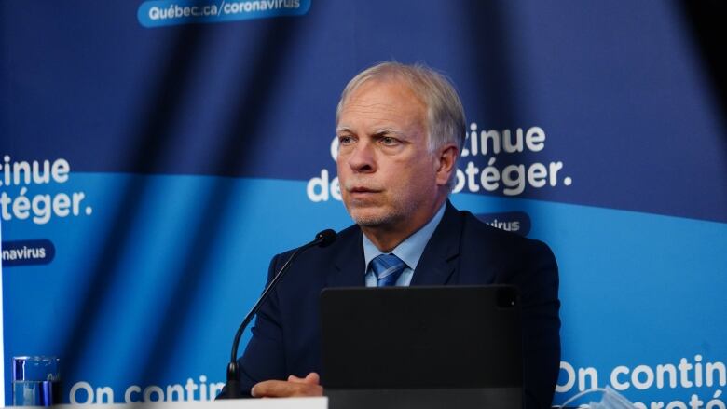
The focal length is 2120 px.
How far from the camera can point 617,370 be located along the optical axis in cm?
676

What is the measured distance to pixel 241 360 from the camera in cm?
541

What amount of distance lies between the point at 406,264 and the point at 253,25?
2281mm

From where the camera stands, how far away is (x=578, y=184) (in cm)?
685

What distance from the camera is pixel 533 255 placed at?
534cm

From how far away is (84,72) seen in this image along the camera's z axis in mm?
7949

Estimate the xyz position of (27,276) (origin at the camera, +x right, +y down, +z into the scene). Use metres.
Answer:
(-1.27, 0.27, 7.99)

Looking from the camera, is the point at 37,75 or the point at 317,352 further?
the point at 37,75

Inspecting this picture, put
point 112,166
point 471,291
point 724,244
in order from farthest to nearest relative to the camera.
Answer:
point 112,166, point 724,244, point 471,291

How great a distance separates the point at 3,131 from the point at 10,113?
8cm

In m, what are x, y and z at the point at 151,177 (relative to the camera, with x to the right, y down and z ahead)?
(-0.77, -0.10, 7.68)

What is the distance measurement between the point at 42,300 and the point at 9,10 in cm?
115

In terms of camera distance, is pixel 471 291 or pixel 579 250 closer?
pixel 471 291

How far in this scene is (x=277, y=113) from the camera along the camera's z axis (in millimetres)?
7437

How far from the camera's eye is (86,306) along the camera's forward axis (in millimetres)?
7824

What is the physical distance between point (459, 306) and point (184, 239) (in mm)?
4256

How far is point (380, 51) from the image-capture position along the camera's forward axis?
725 cm

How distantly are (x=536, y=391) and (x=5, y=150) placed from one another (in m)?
3.86

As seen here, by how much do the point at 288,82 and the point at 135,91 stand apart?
67 centimetres

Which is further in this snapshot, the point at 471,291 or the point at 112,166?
the point at 112,166

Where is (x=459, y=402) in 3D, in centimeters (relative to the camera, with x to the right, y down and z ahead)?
(16, 32, 340)

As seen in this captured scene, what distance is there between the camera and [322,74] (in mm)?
7367

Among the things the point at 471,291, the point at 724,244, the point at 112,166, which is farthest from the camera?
the point at 112,166
